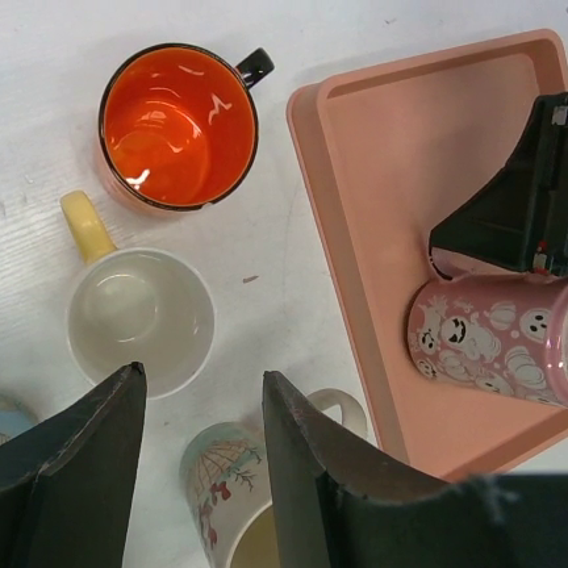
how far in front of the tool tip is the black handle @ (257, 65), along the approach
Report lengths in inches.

9 in

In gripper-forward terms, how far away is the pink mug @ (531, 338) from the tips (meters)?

0.11 m

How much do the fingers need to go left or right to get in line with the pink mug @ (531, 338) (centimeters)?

19 cm right

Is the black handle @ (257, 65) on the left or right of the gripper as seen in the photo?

Right

